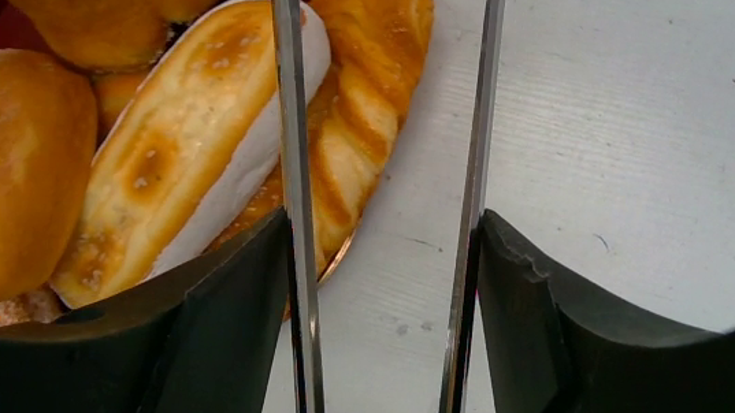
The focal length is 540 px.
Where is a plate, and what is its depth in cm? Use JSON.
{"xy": [0, 28], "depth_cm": 36.2}
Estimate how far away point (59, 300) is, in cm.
30.5
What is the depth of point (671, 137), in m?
0.315
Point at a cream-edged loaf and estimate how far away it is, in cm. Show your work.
Pixel: (189, 151)
Opposite edges: (120, 115), (243, 205)
Span in the image = sqrt((243 - 120)^2 + (205 - 115)^2) = 152 px
True span: about 7.3 cm
Distance = focal length * true span / span in the image = 540 * 7.3 / 152 = 25.9 cm
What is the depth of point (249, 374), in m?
0.110
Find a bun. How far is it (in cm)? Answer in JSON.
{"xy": [30, 107], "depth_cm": 25.2}
